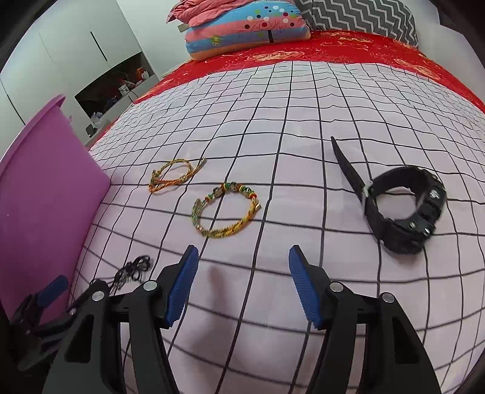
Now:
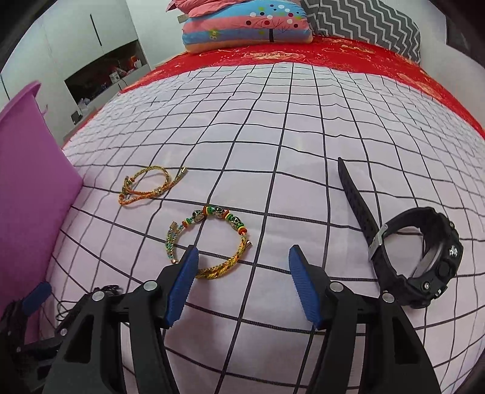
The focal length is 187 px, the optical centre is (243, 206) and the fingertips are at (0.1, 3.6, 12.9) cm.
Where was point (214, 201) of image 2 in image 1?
[230, 180]
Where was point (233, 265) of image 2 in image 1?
[245, 222]
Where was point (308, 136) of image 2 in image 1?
[306, 123]
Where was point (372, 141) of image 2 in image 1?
[364, 122]
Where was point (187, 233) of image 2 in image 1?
[209, 206]
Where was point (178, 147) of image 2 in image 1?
[196, 143]
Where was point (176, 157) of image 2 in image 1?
[196, 151]
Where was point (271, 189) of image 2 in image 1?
[276, 166]
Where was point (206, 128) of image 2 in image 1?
[220, 126]
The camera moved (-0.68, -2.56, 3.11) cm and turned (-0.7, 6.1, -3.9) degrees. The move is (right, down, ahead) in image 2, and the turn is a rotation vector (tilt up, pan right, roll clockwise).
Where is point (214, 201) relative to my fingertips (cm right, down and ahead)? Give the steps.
Same point in image 1: (230, 180)
Lens distortion: small
With the camera's turn undone = (230, 180) rotated by (0.7, -6.1, 3.9) degrees = (212, 176)
Disparity in y = 176 − 201 = -25 px
Pixels from centre = 176 − 206 = -30 px
Depth = (focal length × move down − pixels from centre × move ahead) ÷ disparity = (187 × (-2.56) − (-30) × 3.11) ÷ (-25) = (-478.72 − (-93.3)) ÷ (-25) = -385.42 ÷ (-25) = 15.4 cm
Right of the camera = (x − centre x) × depth ÷ focal length = (214 − 243) × 15.4 ÷ 187 = -2.4 cm
Down from the camera = (y − centre y) × depth ÷ focal length = (201 − 206) × 15.4 ÷ 187 = -0.4 cm
Offset = (right, down, depth) − fingertips = (-2.4, -0.4, 15.4) − (0.1, 3.6, 12.9) = (-2.5, -4.0, 2.5) cm
Between the fingers? no
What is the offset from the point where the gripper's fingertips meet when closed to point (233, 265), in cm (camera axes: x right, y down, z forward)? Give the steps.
Same point in image 1: (245, 222)
Lens distortion: small
With the camera's turn undone = (245, 222) rotated by (0.7, -6.1, 3.9) degrees = (224, 219)
Disparity in y = 219 − 265 = -46 px
Pixels from centre = 219 − 206 = 13 px
Depth = (focal length × move down − pixels from centre × move ahead) ÷ disparity = (187 × (-2.56) − 13 × 3.11) ÷ (-46) = (-478.72 − 40.43) ÷ (-46) = -519.15 ÷ (-46) = 11.3 cm
Right of the camera ≈ -0.7 cm
Down from the camera ≈ 3.7 cm
Offset = (right, down, depth) − fingertips = (-0.7, 3.7, 11.3) − (0.1, 3.6, 12.9) = (-0.8, 0.1, -1.6) cm
Between the fingers? yes
